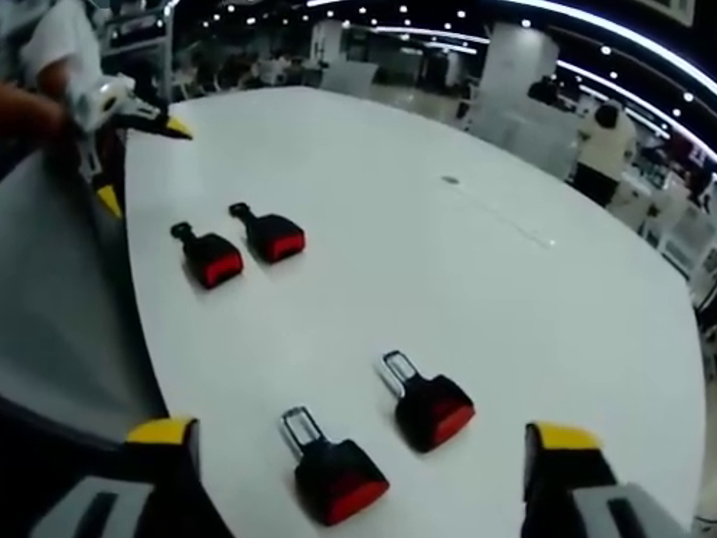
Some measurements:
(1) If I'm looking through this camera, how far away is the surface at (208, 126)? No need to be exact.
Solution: about 82 centimetres
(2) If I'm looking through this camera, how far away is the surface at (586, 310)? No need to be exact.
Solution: about 36 centimetres
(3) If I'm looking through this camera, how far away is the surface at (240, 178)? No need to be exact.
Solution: about 51 centimetres
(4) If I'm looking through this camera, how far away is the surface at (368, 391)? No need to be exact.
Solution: about 24 centimetres
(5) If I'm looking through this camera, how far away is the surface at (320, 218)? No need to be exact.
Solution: about 43 centimetres
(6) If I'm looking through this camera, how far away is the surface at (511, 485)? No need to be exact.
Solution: about 18 centimetres
